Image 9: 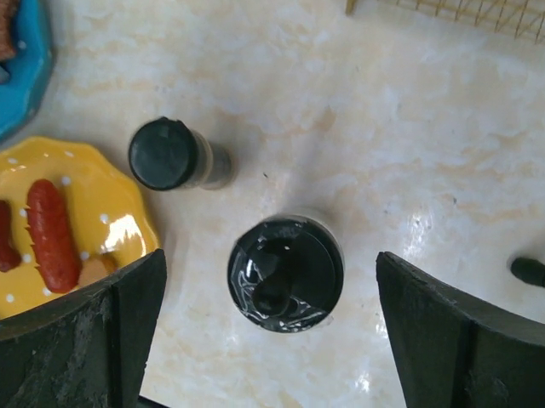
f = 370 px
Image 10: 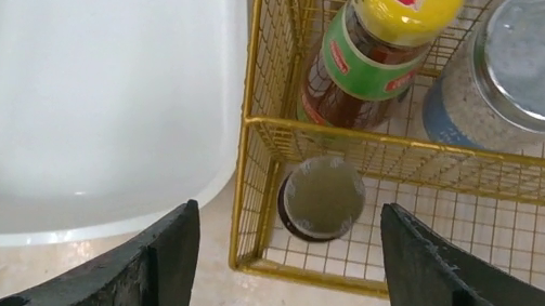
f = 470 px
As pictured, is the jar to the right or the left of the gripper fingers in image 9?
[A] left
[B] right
A

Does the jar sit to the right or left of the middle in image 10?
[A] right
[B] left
A

